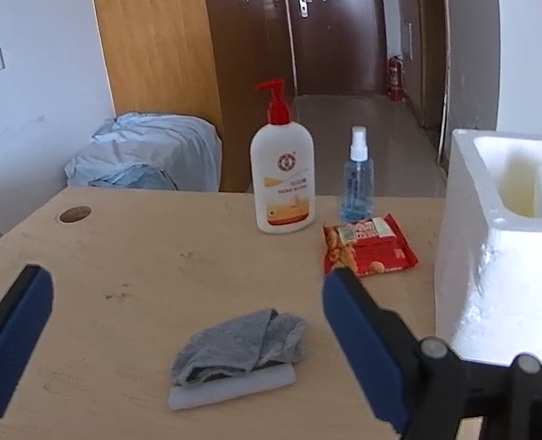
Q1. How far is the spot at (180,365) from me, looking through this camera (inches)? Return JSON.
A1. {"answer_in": 12.4}

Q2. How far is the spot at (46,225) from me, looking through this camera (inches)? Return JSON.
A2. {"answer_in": 21.7}

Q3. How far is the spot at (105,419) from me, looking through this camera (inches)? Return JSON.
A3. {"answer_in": 10.7}

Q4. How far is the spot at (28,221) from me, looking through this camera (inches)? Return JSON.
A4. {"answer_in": 22.2}

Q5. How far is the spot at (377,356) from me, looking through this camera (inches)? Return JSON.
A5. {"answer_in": 3.5}

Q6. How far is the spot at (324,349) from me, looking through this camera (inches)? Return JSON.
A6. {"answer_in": 13.4}

